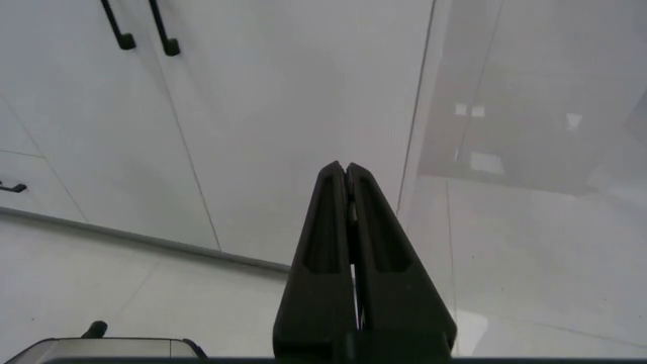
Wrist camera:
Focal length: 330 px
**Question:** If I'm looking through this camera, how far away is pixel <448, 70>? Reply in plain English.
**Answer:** The distance from the camera to pixel <448, 70> is 100.7 cm.

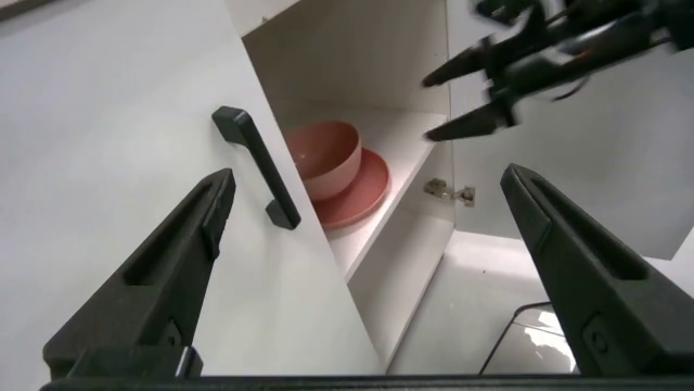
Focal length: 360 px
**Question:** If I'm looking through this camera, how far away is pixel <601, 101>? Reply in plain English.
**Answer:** The distance from the camera to pixel <601, 101> is 49.6 cm.

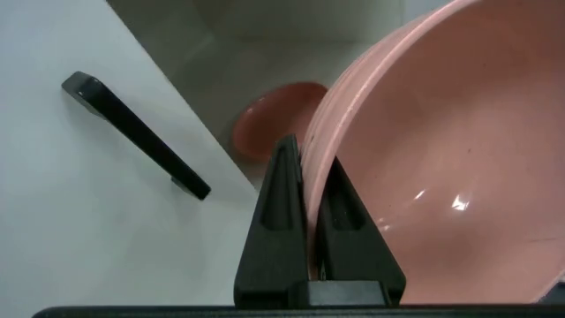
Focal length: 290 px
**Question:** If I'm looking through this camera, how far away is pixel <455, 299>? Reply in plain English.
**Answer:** The distance from the camera to pixel <455, 299> is 15.2 cm.

